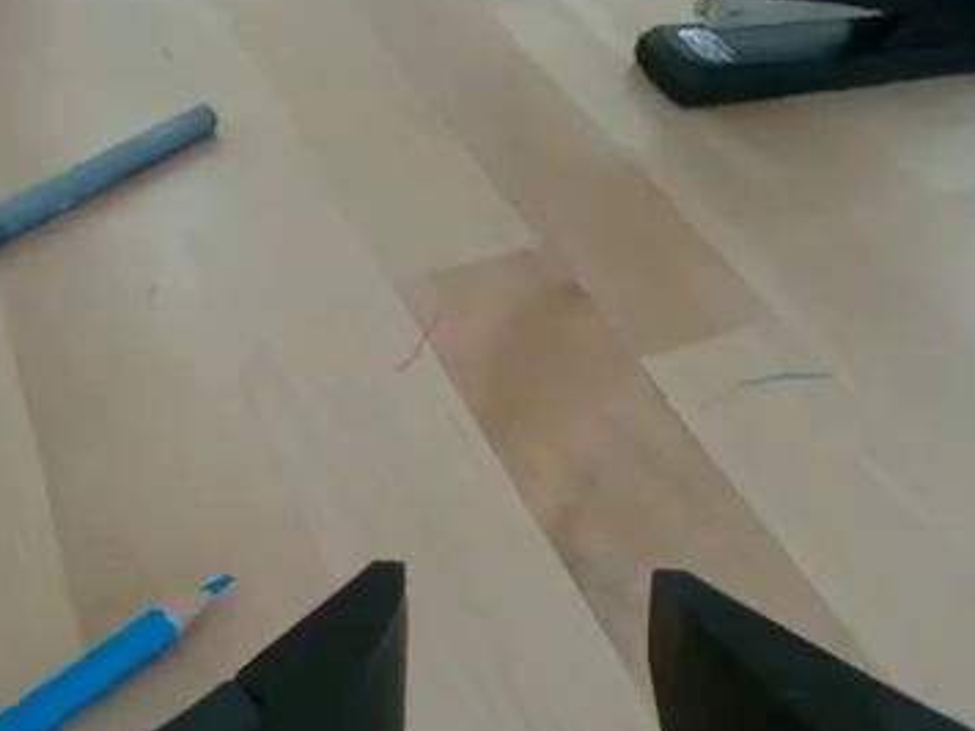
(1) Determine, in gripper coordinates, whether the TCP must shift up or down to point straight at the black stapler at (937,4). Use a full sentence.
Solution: To aim directly at the black stapler at (937,4), the end effector must shift, in its own frame, up.
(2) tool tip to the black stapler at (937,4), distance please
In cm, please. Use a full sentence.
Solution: The gap between the jaw tips and the black stapler at (937,4) is about 32.0 cm.
